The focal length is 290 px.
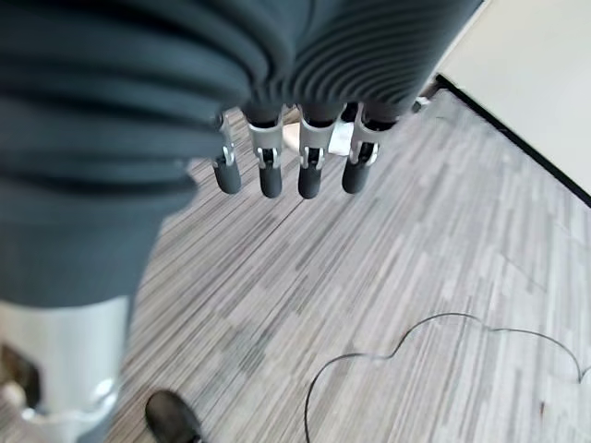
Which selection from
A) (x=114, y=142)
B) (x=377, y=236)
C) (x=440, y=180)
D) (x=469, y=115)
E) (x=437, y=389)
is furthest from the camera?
(x=469, y=115)

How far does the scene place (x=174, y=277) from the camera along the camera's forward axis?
0.662m

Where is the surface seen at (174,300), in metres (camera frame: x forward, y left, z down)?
(0.637, 0.235, 0.142)

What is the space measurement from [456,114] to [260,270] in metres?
1.377

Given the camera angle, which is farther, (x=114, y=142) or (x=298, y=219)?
(x=298, y=219)

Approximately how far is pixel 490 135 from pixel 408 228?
924 mm

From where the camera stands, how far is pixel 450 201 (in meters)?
1.115

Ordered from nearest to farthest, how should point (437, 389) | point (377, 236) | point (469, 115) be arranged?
point (437, 389), point (377, 236), point (469, 115)

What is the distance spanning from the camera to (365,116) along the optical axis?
0.103m

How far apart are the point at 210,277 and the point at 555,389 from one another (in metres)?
1.047

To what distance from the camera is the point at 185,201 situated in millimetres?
67

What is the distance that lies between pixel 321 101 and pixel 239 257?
671 millimetres

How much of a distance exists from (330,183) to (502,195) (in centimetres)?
81.2

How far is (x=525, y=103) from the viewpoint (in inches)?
55.22

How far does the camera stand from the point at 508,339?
2.888 ft

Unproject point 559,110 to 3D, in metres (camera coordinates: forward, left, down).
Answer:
(1.330, -1.280, -0.578)

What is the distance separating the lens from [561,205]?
4.392 ft

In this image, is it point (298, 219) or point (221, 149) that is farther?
point (298, 219)

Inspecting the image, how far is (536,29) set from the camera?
126.0 cm

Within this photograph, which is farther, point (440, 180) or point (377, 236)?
point (440, 180)

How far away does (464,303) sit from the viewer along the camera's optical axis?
89.6cm

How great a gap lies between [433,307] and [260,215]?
57.1 cm

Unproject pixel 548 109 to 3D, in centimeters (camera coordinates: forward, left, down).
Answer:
(135.3, -125.0, -59.1)
